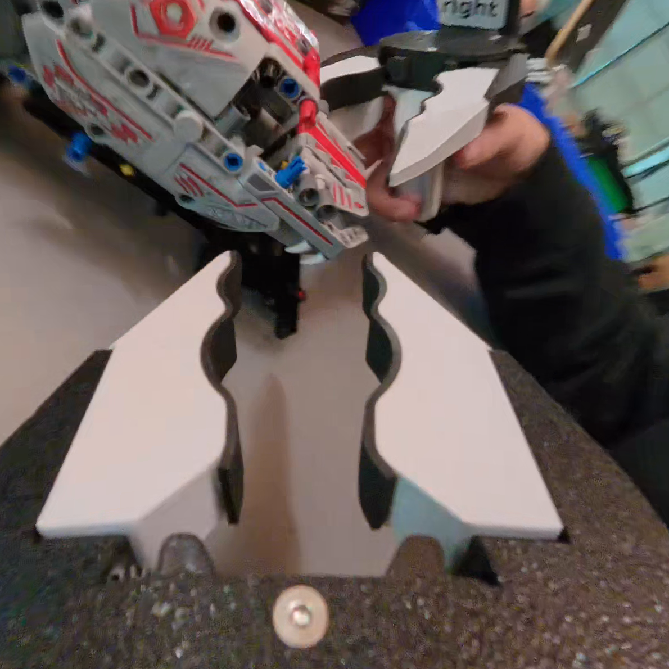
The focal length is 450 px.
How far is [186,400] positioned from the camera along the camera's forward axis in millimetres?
82

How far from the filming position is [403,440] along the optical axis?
78 mm

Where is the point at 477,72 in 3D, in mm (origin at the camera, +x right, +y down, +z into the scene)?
(69, -129, 219)

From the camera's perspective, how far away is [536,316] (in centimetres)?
36.8

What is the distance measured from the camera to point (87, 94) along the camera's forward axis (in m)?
0.115

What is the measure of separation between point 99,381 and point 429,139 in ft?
0.501

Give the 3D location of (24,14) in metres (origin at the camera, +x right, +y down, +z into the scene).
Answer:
(-0.085, -0.088, 0.113)

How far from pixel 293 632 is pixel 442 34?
0.302 metres

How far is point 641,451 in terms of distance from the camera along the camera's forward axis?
341 mm

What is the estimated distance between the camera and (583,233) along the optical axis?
0.335 m

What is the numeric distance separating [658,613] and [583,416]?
375 millimetres

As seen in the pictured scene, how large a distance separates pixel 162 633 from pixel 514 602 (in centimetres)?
3.9

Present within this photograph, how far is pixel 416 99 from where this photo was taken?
0.255m

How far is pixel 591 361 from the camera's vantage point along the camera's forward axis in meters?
0.379

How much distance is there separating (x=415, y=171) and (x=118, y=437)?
14.5 cm

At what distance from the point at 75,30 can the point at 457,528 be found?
5.42 inches

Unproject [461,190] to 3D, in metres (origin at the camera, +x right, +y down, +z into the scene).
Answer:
(0.082, -0.094, 0.295)

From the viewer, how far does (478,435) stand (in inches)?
3.12
